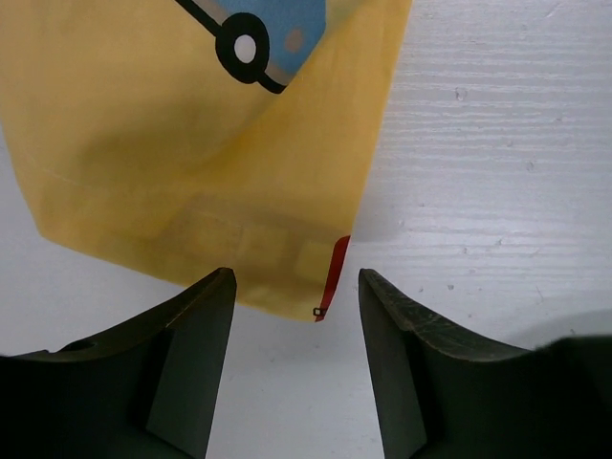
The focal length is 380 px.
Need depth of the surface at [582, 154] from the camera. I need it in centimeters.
14.1
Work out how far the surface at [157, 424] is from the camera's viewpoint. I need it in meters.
0.077
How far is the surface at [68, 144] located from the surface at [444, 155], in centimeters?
14.2
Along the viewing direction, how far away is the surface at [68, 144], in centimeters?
13.6
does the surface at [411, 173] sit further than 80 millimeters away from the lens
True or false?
True.
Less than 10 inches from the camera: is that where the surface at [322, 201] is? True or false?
True.
